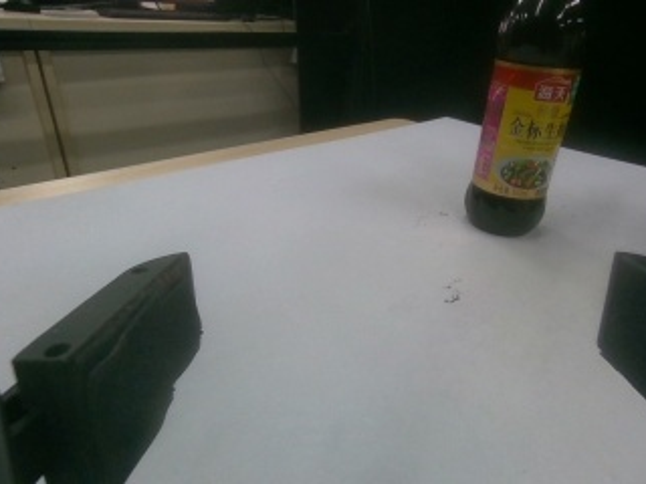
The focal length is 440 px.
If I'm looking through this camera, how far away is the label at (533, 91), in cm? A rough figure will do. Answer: Maybe 31 cm.
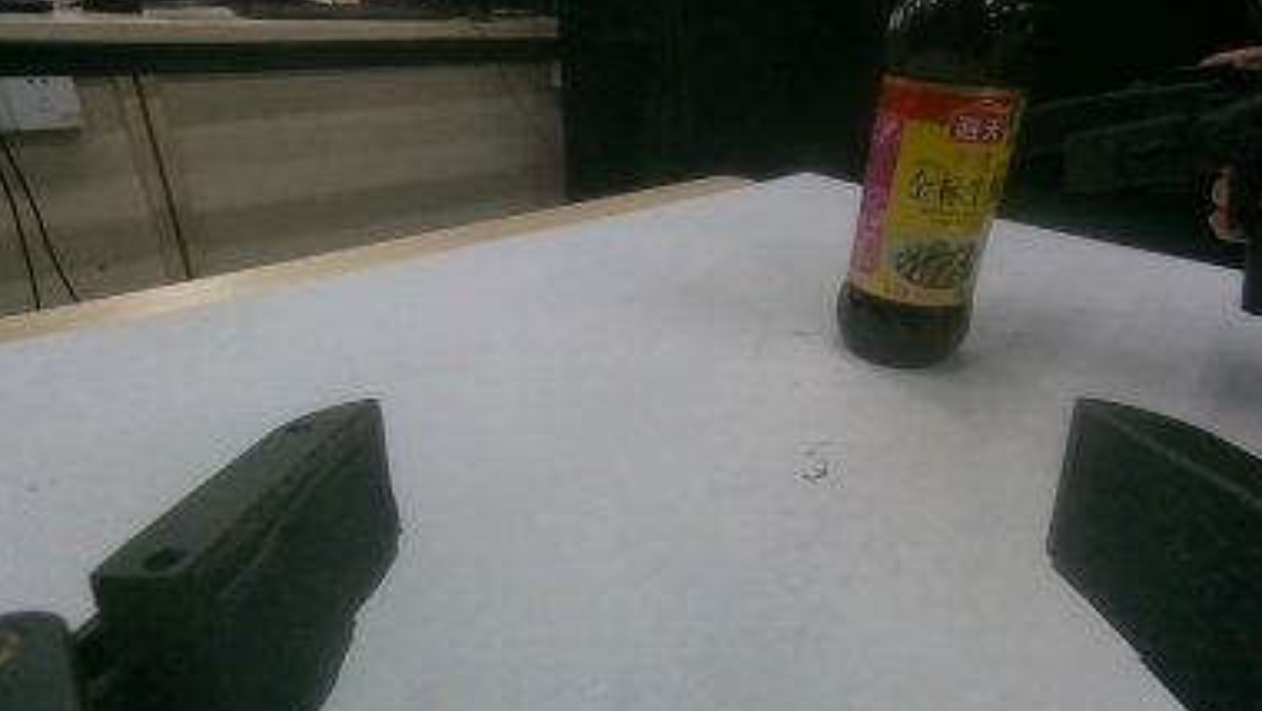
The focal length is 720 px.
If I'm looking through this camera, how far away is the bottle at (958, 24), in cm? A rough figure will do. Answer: Maybe 29 cm.
